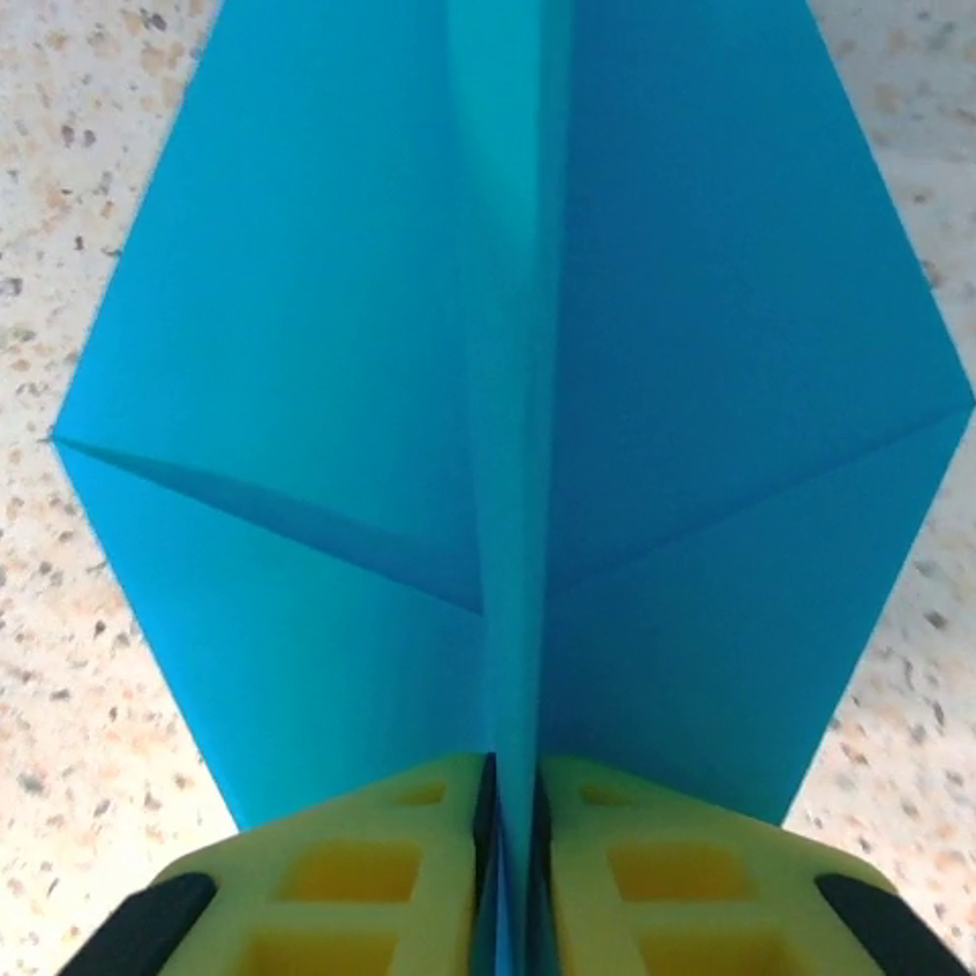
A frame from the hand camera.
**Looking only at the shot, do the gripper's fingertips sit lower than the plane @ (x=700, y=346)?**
Yes.

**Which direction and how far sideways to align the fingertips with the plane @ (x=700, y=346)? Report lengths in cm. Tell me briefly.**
About 2 centimeters to the right.

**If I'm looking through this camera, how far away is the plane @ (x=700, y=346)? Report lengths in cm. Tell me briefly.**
Somewhere near 9 centimeters.

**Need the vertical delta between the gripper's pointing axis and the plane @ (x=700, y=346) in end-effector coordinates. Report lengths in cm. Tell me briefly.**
5 centimeters up relative to the gripper axis.

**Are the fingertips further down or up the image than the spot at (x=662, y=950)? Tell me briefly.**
The fingertips are further up in the image.

